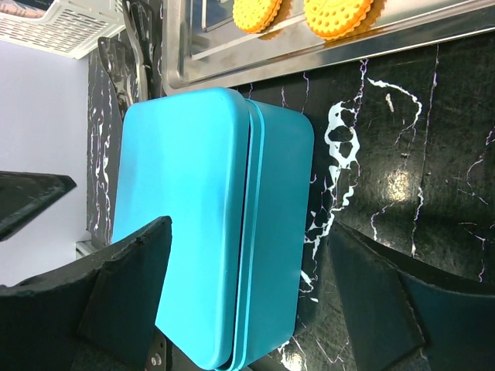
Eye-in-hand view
Is the gap between the fingertips and the teal plastic box at pixel (217, 160) smaller than 11 cm? (yes/no)
yes
Sideways, where's the metal tray at pixel (206, 52) compared to the fingertips? Report lengths in cm. Reply in plain English.
Close to 4.1 cm to the left.
